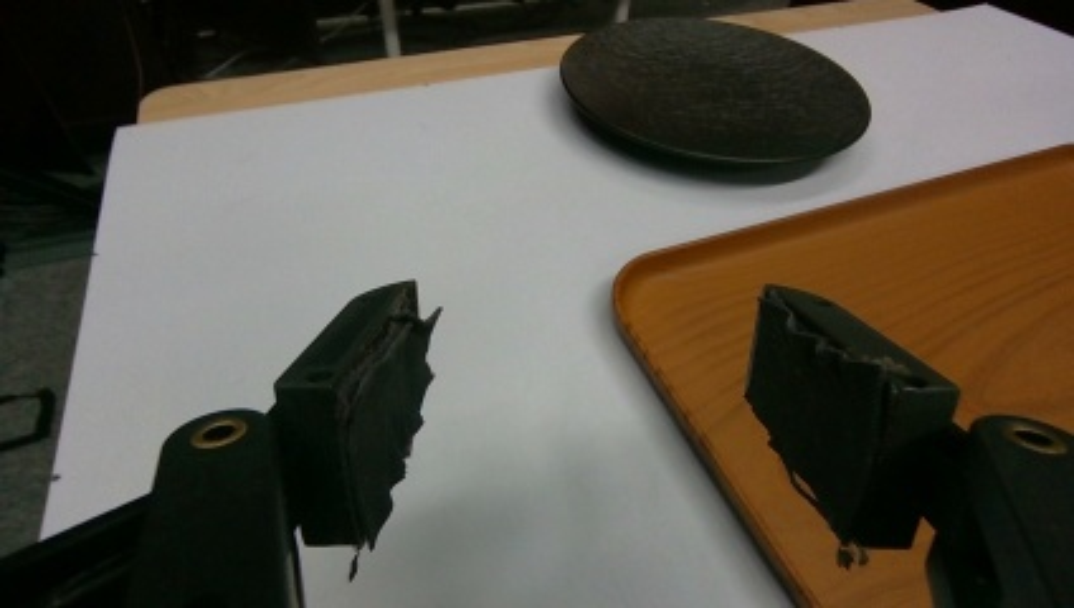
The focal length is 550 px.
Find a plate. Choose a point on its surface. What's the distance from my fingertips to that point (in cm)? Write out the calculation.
Where the fingertips would meet: pixel (584, 340), depth: about 11.4 cm
Plate: pixel (702, 89), depth: about 39.5 cm
Forward = object depth - fingertip depth = 39.5 - 11.4 = 28.1 cm
Right of the fingertips: about 11.0 cm
Down from the fingertips: about -16.2 cm
Straight-line distance = sqrt(forward^2 + right^2 + down^2) = sqrt(28.1^2 + 11.0^2 + (-16.2)^2) = 34.2 cm
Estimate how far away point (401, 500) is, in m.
0.195
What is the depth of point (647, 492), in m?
0.201
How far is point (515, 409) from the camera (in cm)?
22.2
